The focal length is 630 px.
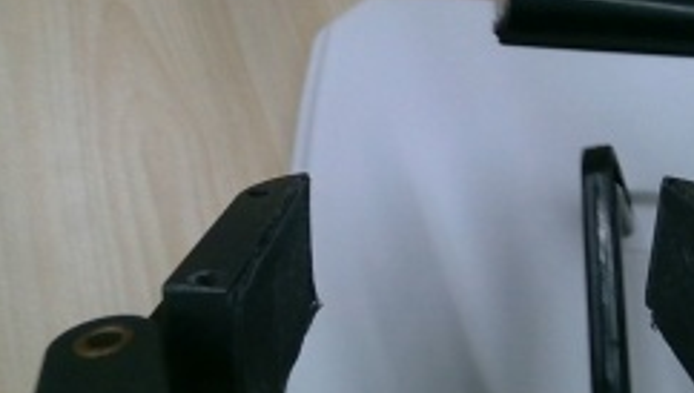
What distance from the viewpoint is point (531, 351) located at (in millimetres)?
155

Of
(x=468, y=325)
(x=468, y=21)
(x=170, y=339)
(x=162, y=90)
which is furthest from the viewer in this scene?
(x=162, y=90)

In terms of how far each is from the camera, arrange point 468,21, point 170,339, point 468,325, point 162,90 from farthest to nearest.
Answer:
point 162,90 → point 468,21 → point 468,325 → point 170,339

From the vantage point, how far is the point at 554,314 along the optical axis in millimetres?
157

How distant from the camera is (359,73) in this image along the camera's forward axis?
7.12 inches

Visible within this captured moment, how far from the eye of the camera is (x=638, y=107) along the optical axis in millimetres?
171

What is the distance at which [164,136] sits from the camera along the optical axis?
0.687ft

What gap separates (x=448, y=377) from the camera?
0.505ft

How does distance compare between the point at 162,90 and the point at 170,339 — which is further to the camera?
the point at 162,90

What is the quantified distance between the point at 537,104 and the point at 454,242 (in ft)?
0.156

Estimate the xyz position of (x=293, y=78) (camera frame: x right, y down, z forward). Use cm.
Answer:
(-1.7, -4.0, 21.3)

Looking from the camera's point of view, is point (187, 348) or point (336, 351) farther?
point (336, 351)

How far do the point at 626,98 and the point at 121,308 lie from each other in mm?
160

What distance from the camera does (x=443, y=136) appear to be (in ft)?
0.568

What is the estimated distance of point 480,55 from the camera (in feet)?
0.589

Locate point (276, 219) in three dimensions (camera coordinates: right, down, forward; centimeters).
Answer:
(-1.0, 0.3, 9.0)

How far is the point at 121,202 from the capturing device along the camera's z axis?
203 mm

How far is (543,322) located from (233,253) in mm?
103

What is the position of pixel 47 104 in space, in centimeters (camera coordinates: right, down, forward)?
(-9.7, -3.0, 21.6)

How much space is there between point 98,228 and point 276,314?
133mm

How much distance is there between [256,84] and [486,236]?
0.315 feet

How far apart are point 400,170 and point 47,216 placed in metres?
0.112

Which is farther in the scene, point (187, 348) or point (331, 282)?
point (331, 282)
